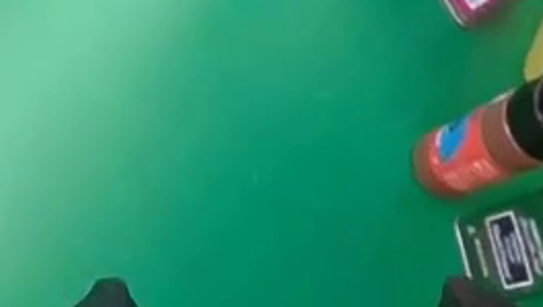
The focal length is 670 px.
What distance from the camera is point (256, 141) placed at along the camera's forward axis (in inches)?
15.55

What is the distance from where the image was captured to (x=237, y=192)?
379 mm

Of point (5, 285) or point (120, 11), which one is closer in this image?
point (5, 285)

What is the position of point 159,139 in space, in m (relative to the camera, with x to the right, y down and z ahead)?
(-0.063, -0.008, 0.369)

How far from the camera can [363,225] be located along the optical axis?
0.408 metres

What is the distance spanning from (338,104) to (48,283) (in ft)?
0.687

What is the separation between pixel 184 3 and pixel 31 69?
10.2 cm

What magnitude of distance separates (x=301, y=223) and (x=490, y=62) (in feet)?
0.673

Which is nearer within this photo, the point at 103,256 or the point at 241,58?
the point at 103,256

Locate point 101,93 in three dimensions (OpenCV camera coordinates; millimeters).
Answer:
(-93, -32, 362)

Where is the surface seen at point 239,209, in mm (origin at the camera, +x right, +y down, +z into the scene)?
(-19, 32, 377)

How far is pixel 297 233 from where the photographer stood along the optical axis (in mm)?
388

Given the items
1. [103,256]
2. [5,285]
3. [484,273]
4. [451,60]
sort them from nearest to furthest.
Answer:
1. [5,285]
2. [103,256]
3. [484,273]
4. [451,60]

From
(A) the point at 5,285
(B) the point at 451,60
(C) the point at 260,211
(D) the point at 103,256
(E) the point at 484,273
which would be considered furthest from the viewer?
(B) the point at 451,60

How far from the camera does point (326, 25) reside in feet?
1.455

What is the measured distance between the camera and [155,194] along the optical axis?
0.358 m

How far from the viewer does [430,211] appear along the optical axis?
433mm

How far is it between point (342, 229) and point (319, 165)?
4.1cm

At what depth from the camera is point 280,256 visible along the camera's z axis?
379 millimetres

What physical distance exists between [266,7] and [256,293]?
0.180 m

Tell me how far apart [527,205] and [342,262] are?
10.9 centimetres

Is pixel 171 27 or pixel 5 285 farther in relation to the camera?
pixel 171 27

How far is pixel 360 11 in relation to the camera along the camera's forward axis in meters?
0.459
